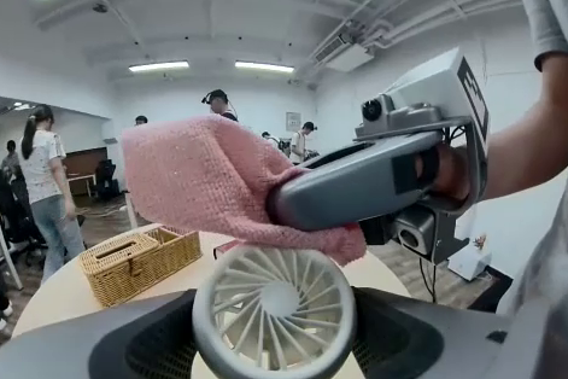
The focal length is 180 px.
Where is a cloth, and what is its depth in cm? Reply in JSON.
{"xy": [204, 179], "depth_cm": 7.1}
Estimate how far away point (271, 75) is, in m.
4.266
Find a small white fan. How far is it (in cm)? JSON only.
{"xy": [274, 309], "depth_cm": 8.6}
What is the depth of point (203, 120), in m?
0.072
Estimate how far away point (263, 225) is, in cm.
8.0
